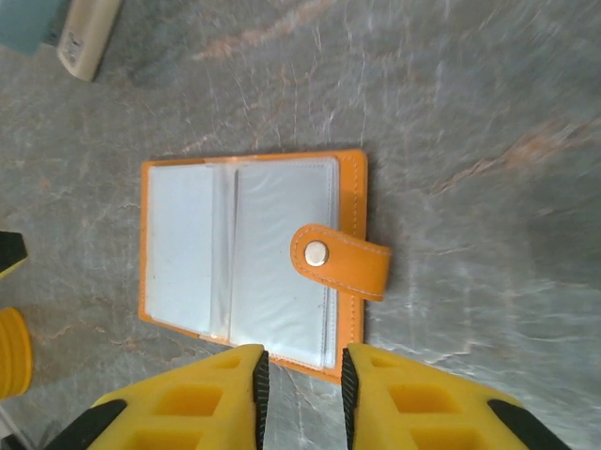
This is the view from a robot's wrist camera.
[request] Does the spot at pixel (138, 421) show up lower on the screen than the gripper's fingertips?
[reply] yes
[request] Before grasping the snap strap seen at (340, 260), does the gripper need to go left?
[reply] no
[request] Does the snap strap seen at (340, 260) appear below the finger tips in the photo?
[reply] no
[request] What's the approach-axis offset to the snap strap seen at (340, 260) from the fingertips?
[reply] 50 millimeters
